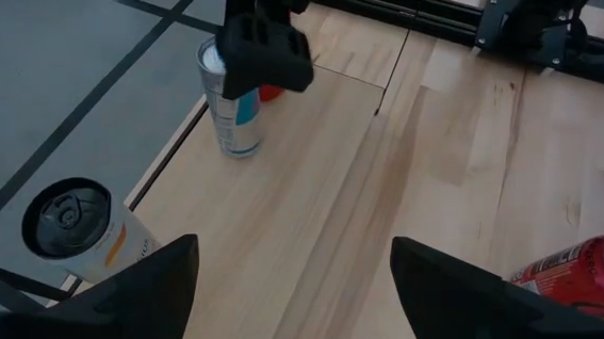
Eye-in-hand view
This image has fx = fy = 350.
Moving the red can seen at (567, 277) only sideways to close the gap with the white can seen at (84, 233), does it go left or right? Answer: Left.
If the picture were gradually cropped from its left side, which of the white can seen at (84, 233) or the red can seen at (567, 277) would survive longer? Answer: The red can.
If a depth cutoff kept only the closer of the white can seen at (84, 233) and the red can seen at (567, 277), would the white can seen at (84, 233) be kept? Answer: Yes.
